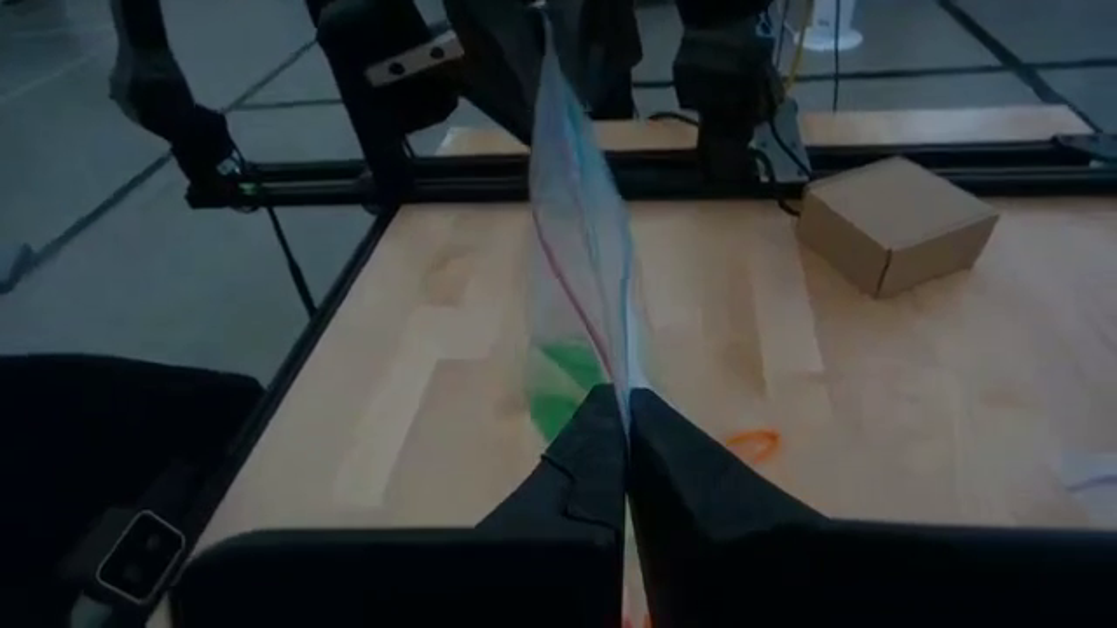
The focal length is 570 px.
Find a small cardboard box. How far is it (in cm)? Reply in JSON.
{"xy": [894, 225], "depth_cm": 44.3}
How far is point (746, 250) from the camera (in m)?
0.524
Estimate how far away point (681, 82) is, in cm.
51.8
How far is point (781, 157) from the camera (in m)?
0.561
